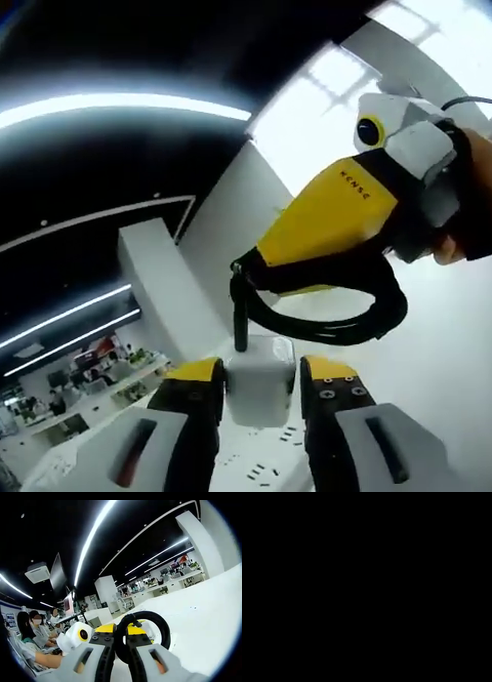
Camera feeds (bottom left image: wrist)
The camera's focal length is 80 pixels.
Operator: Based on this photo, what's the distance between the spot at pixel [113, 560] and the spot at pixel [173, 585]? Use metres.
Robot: approx 3.056 m
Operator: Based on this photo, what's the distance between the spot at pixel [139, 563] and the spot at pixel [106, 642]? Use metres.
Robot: approx 5.227 m
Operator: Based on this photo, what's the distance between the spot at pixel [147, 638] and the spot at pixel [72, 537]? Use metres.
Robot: approx 2.437 m
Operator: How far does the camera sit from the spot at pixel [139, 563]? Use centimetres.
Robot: Estimated at 484.3 cm.
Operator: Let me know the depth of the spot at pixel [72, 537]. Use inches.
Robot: Roughly 59.1 in from the viewpoint.
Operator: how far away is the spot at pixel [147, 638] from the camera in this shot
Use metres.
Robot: 0.073 m or so.
